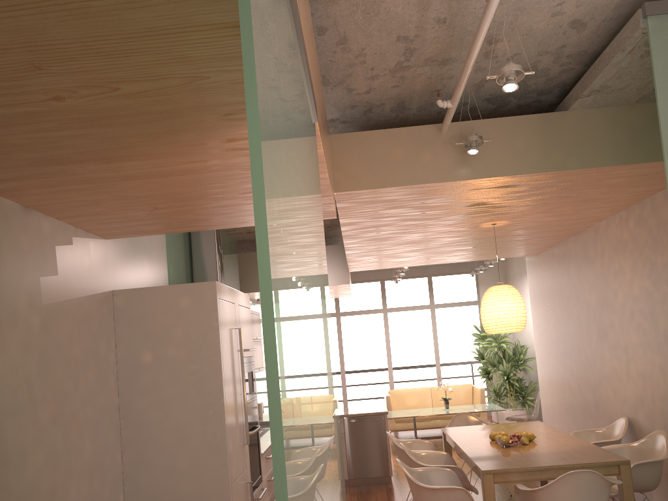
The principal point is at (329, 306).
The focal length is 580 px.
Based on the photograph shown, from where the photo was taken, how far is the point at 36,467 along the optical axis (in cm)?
287

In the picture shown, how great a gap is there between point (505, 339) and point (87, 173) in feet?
30.0

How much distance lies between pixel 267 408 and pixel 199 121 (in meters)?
8.06

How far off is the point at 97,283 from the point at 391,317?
360 inches

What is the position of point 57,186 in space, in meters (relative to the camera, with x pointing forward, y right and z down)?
(2.69, -1.27, -0.56)

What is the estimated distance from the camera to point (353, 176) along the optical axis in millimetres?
3859

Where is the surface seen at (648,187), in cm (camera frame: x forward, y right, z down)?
(445, 246, -92)

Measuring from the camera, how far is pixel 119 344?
3.92 metres

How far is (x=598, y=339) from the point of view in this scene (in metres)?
6.08

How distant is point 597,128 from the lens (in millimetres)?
3791

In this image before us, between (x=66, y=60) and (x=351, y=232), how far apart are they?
3802 millimetres

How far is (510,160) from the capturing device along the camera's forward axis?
12.5 ft

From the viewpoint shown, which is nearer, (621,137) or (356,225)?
(621,137)

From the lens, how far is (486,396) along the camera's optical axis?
1132 centimetres

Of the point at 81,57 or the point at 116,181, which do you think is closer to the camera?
the point at 81,57

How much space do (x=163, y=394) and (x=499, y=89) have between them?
10.0ft

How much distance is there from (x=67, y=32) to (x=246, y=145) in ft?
3.15

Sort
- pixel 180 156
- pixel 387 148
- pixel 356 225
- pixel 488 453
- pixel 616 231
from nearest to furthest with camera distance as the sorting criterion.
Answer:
pixel 180 156 → pixel 387 148 → pixel 488 453 → pixel 356 225 → pixel 616 231

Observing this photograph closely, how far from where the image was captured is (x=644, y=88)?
3543 mm

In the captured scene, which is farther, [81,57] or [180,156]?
[180,156]

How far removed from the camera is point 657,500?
5114 mm

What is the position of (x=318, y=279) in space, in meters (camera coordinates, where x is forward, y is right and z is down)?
(1.44, -0.03, -0.07)

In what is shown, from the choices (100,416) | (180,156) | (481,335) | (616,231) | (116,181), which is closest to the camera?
(180,156)
